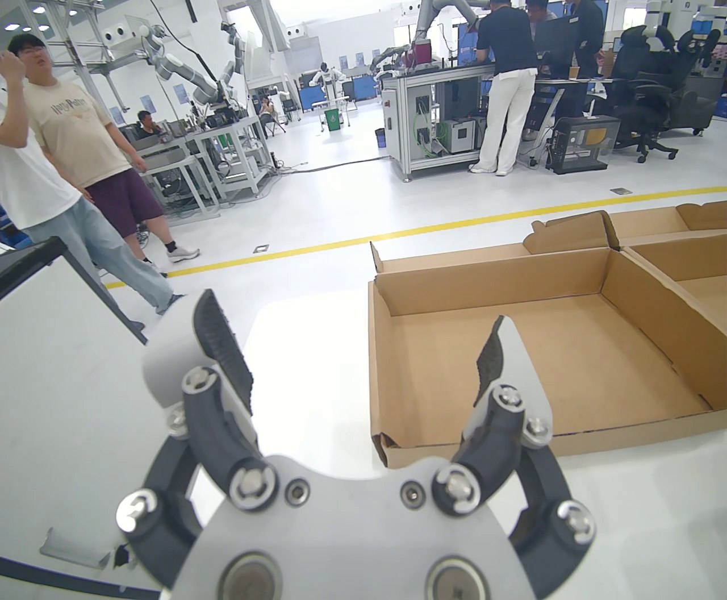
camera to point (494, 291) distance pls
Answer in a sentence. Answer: The distance from the camera to point (494, 291) is 1.2 feet.
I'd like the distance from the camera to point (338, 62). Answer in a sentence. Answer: Relative to the camera, point (338, 62) sits at a depth of 16.1 feet.
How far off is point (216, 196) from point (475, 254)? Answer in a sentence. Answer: As the crow flies, point (475, 254) to point (216, 196) is 11.8 feet.
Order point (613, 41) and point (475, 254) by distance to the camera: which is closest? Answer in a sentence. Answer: Of point (475, 254) and point (613, 41), the one nearer the lens is point (475, 254).
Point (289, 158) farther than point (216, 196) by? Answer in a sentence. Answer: Relative to the camera, point (289, 158) is deeper than point (216, 196) by 3.8 feet.
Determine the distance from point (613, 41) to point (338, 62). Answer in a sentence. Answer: The distance of point (613, 41) from point (338, 62) is about 14.5 feet.
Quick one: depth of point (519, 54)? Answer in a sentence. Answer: The distance from the camera to point (519, 54) comes out to 6.7 feet.
